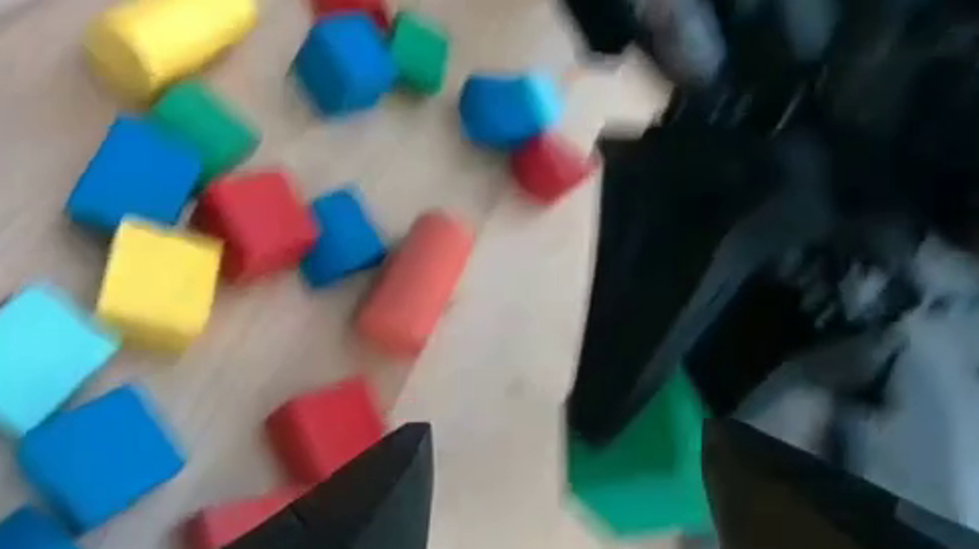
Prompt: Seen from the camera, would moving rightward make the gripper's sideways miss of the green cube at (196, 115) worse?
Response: yes

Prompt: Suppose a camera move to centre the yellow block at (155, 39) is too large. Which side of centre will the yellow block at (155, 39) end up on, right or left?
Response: right

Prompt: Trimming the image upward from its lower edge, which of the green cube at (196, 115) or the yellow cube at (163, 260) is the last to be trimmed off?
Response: the green cube

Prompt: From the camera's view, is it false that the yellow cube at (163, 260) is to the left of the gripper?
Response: no

